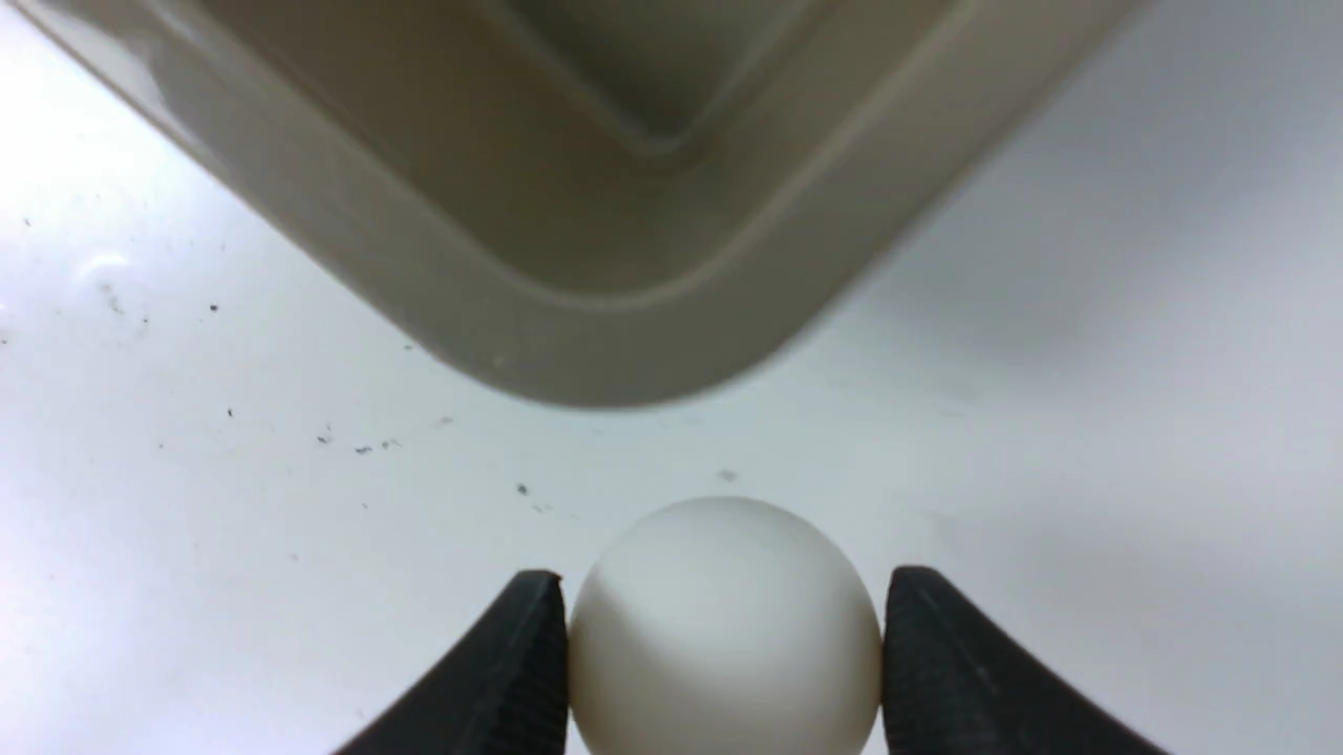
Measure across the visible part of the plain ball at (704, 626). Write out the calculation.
Actual size ≈ 3.6 cm
Edge pixels: (571, 626), (878, 626)
Size in pixels = 878 − 571 = 307 px
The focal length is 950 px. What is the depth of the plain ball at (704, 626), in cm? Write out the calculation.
Distance from the camera = focal length × actual size / size in pixels = 950 × 3.6 / 307 = 11.1 cm
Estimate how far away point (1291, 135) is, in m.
0.20
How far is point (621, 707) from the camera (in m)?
0.10
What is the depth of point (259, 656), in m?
0.22
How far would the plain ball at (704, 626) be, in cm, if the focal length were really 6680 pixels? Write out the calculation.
Distance from the camera = focal length × actual size / size in pixels = 6680 × 3.6 / 307 = 78.3 cm
